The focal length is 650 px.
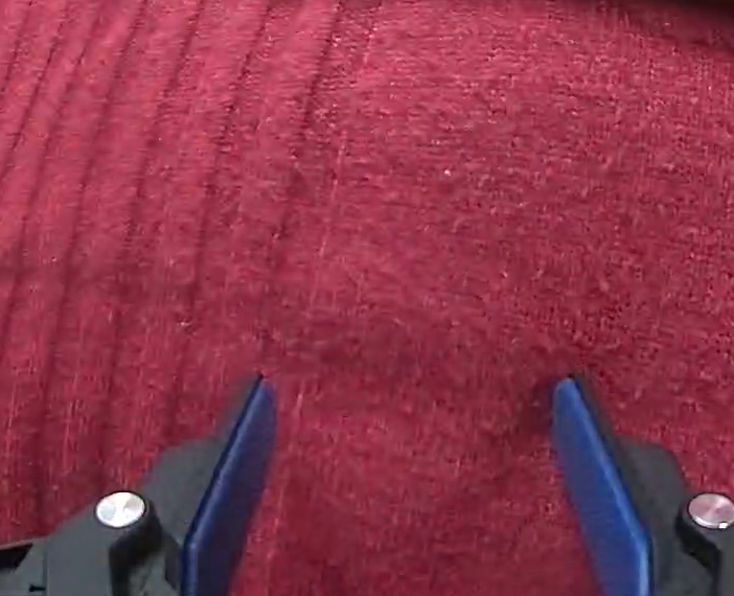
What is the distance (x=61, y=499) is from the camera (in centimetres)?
16.6

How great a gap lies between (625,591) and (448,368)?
0.06 m

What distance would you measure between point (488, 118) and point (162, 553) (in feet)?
0.33

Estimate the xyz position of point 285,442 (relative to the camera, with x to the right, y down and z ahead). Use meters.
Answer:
(-0.018, 0.032, 0.138)

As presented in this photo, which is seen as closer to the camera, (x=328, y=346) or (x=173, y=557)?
(x=173, y=557)

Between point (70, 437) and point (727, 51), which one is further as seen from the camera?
point (70, 437)

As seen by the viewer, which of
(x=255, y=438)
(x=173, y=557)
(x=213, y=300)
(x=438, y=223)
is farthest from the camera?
(x=213, y=300)

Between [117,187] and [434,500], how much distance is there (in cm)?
11.6

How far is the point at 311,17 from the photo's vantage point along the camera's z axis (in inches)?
5.80

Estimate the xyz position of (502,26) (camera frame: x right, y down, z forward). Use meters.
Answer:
(0.029, -0.058, 0.128)

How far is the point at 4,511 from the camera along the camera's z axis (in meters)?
0.18

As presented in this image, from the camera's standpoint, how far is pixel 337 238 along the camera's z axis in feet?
0.45

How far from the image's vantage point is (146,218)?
161 mm

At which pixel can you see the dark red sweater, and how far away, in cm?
(519, 70), 12.5 cm

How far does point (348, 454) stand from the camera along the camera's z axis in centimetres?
13.2

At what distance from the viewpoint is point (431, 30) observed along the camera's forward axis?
0.13 meters

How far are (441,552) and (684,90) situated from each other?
10.5 centimetres

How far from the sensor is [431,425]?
0.13 meters
